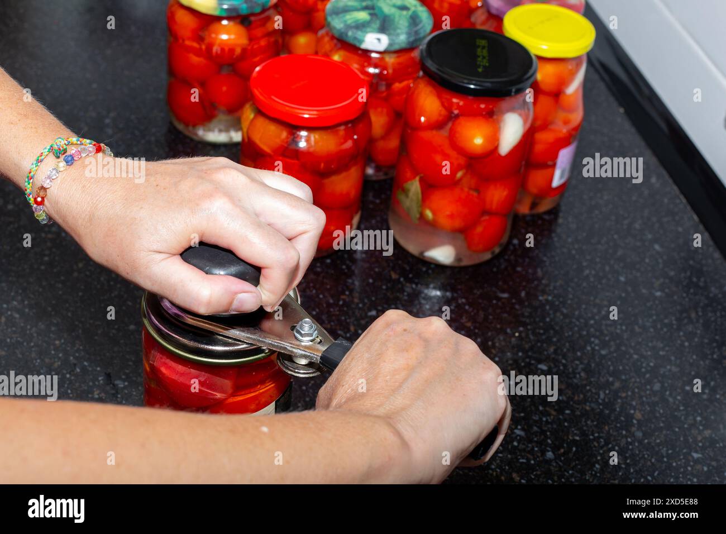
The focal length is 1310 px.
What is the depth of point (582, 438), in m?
0.874
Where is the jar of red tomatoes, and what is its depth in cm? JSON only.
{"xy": [462, 148], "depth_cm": 95.0}
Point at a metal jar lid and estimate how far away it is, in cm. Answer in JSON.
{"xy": [197, 338], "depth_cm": 74.6}
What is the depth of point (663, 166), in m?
1.109
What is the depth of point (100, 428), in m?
0.633
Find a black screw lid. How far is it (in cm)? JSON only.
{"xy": [478, 63], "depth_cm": 93.5}
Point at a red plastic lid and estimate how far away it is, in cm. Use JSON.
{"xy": [309, 90], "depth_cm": 93.7}
